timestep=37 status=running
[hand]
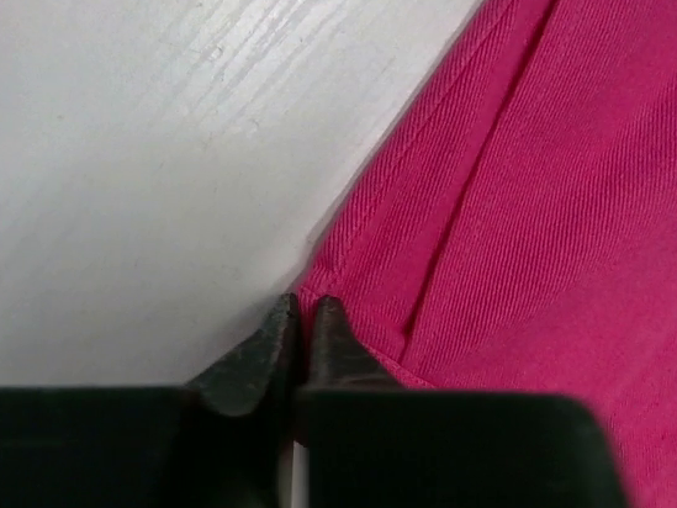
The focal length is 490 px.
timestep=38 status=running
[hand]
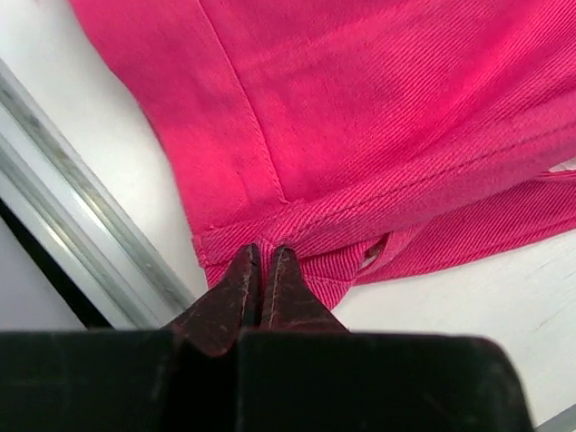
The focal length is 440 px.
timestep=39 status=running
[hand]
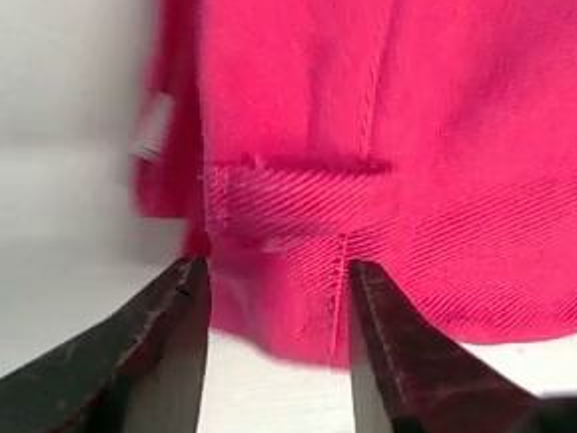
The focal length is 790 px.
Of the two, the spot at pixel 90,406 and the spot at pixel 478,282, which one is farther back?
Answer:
spot at pixel 478,282
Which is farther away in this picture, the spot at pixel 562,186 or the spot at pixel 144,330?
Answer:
spot at pixel 562,186
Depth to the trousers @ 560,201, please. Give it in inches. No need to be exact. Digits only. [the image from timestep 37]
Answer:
6
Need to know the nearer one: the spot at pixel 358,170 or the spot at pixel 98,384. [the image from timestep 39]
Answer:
spot at pixel 98,384
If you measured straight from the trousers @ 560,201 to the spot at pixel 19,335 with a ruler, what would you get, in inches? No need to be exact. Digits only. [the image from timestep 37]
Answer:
7
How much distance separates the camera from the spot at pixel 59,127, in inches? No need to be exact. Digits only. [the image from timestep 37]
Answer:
5
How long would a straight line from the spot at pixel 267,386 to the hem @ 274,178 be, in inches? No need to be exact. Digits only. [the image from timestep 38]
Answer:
6
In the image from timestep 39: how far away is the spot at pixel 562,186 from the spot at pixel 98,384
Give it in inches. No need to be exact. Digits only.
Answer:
5
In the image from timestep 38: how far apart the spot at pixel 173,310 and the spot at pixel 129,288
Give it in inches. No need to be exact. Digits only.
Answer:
1
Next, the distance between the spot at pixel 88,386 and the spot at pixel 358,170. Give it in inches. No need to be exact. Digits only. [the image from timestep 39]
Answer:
3
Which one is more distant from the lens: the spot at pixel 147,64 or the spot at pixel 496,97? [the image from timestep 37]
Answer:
spot at pixel 496,97
